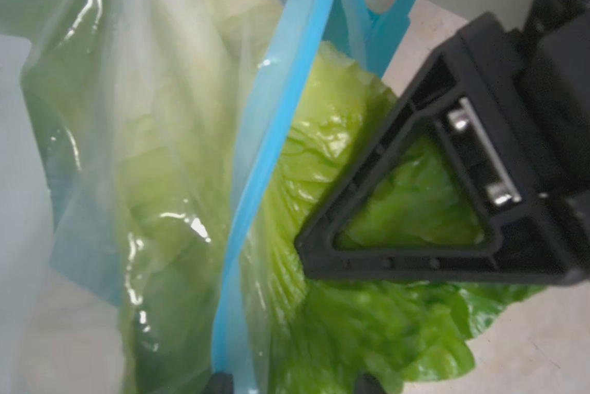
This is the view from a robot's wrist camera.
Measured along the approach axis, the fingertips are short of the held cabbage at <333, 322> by 2 cm.
